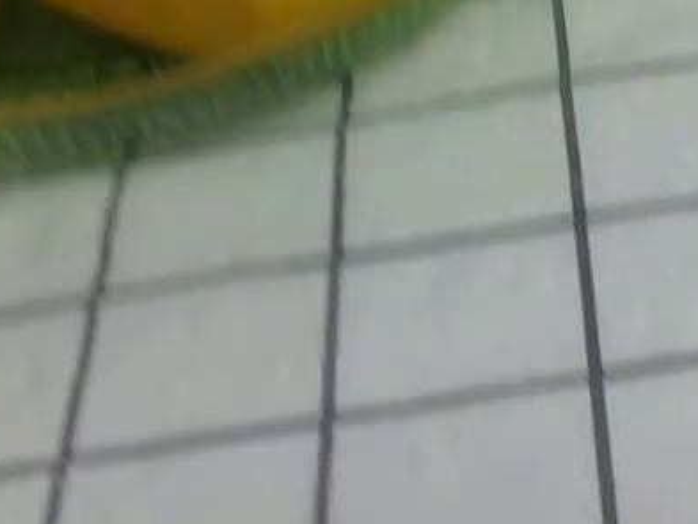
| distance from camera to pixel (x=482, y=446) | 27.2 centimetres |
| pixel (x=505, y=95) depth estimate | 33.0 centimetres |
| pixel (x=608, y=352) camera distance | 27.7 centimetres |
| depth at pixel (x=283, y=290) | 30.9 centimetres |
